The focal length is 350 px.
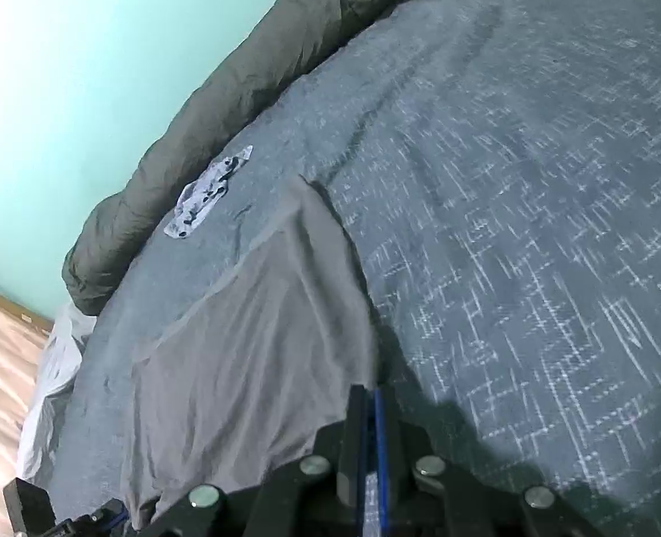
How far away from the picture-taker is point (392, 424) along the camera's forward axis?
93 mm

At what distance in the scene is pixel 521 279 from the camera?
0.411ft

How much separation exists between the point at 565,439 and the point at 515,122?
0.579 ft

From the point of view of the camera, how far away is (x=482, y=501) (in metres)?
0.06

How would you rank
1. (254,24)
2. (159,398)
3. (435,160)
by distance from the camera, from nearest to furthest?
1. (435,160)
2. (159,398)
3. (254,24)

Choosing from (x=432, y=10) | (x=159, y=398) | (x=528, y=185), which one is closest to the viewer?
(x=528, y=185)

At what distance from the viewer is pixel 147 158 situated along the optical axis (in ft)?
3.08

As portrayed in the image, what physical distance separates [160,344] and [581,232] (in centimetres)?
43.7

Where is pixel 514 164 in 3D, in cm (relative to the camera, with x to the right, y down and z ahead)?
(9.4, -5.7, 16.0)

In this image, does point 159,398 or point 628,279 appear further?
point 159,398

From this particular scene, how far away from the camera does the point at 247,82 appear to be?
29.76 inches

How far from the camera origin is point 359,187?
26.9 centimetres

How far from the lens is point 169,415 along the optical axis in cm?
28.7

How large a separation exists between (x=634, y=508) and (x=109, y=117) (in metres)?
1.43

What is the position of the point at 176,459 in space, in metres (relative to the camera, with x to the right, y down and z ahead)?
(-0.133, 0.151, 0.240)

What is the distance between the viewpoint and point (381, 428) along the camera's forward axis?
0.09 m

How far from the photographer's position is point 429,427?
119 millimetres

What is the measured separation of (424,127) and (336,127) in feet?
0.55

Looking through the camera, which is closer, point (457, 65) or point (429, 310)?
point (429, 310)

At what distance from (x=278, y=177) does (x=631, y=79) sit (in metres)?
0.39

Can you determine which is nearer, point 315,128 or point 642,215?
point 642,215

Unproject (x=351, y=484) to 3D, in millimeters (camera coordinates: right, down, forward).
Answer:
(4, 49, 70)

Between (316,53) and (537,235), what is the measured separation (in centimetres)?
77.0
